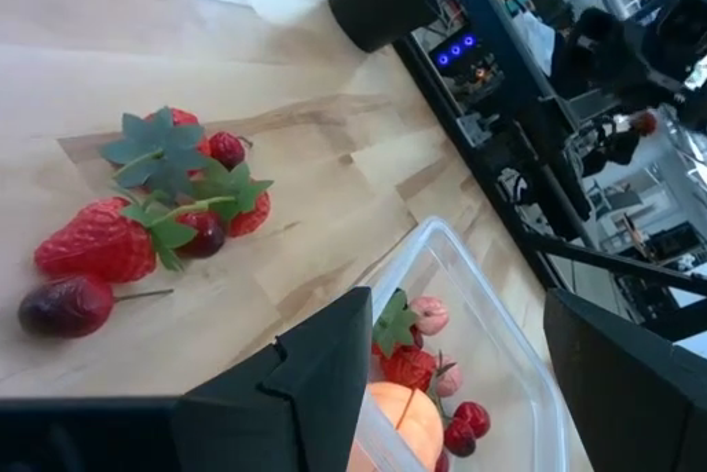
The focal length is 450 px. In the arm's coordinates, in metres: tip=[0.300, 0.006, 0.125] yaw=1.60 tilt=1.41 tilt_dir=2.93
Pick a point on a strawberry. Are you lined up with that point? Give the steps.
Strawberry: pixel (410, 366)
Where the gripper would land if lowered straight down: (149, 456)
Offset right in the picture ≈ 0.109 m
Offset up in the picture ≈ 0.090 m
Picture right, in the arm's axes = (cos(yaw), sin(yaw)) = (cos(1.60), sin(1.60)) = (-0.029, 1.000)
Picture up, in the arm's axes = (-sin(yaw), cos(yaw)) = (-1.000, -0.029)
Move = offset right × picture right + offset up × picture up = 0.109 × (-0.029, 1.000) + 0.090 × (-1.000, -0.029) = (-0.093, 0.106) m
Target = tip + move = (0.300, 0.006) + (-0.093, 0.106) = (0.207, 0.112) m
Distance to move = √((-0.093)² + 0.106²) = 0.141 m
Lined up (within 0.02 m)? 0.141 ≥ 0.02, so no
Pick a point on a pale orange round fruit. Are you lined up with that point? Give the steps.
Pale orange round fruit: pixel (407, 408)
Where the gripper would land if lowered straight down: (149, 456)
Offset right in the picture ≈ 0.083 m
Offset up in the picture ≈ 0.044 m
Picture right, in the arm's axes = (cos(yaw), sin(yaw)) = (cos(1.60), sin(1.60)) = (-0.029, 1.000)
Picture up, in the arm's axes = (-sin(yaw), cos(yaw)) = (-1.000, -0.029)
Move = offset right × picture right + offset up × picture up = 0.083 × (-0.029, 1.000) + 0.044 × (-1.000, -0.029) = (-0.046, 0.082) m
Target = tip + move = (0.300, 0.006) + (-0.046, 0.082) = (0.254, 0.088) m
Distance to move = √((-0.046)² + 0.082²) = 0.094 m
Lined up (within 0.02 m)? 0.094 ≥ 0.02, so no
